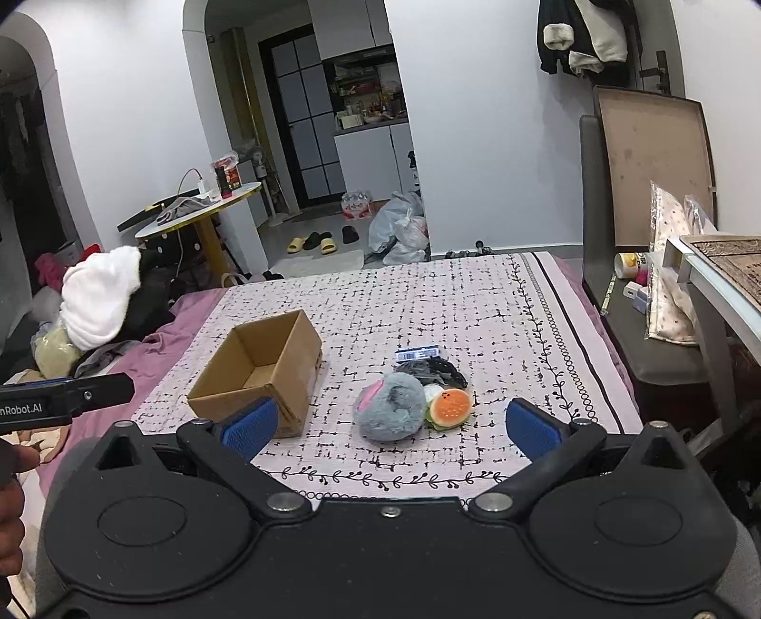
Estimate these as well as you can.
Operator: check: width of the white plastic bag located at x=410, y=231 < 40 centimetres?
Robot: yep
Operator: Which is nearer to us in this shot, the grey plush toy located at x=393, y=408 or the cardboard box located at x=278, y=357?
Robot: I'd say the grey plush toy.
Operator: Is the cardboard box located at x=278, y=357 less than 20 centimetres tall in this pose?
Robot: yep
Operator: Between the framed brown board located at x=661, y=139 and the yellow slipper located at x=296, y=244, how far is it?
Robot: About 234.1 centimetres apart.
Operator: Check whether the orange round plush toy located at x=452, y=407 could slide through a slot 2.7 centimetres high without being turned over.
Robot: nope
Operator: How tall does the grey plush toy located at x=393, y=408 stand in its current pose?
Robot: Its top is 8.1 centimetres up.
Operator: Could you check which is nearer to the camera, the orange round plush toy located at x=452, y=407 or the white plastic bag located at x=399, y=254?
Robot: The orange round plush toy is closest.
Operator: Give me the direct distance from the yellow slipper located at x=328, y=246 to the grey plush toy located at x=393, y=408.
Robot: About 205.6 centimetres apart.
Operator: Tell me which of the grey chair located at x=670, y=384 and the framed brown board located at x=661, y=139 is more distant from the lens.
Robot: That's the framed brown board.
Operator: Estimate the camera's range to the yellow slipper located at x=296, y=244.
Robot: Its depth is about 251.2 centimetres.
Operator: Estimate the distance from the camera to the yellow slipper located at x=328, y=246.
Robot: I'd estimate 235.6 centimetres.
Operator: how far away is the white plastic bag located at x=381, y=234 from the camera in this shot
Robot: Estimated at 201.9 centimetres.
